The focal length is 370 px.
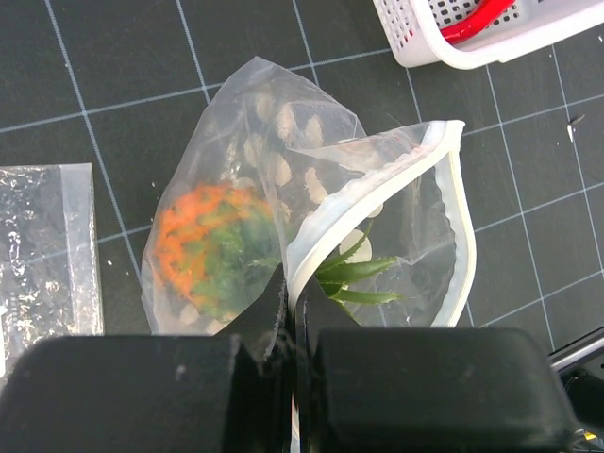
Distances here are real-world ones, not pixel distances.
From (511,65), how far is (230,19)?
0.33m

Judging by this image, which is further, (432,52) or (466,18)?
(466,18)

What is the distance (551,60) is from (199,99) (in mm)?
422

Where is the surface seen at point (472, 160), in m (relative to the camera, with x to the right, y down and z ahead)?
(0.193, -0.077, 0.419)

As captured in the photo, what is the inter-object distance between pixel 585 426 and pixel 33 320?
1.866 feet

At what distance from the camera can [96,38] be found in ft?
1.03

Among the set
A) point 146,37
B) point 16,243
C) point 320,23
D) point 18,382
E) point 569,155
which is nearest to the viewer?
point 18,382

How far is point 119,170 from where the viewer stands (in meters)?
0.32

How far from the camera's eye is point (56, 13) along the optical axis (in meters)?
0.31

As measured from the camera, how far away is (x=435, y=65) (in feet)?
1.32

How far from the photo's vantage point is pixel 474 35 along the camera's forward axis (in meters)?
0.40

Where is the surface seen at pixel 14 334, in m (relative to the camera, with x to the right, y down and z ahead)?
(-0.235, 0.087, 0.299)

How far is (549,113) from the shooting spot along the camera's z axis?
448mm

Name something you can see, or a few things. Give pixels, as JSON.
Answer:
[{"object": "pineapple", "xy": [212, 250]}, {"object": "dotted bag", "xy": [377, 208]}, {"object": "plain clear bag", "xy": [42, 245]}, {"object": "zipper", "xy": [460, 218]}]

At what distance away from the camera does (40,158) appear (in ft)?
1.00

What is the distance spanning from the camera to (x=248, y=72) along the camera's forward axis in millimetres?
346

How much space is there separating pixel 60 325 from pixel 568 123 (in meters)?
0.59

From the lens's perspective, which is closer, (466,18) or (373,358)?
(373,358)
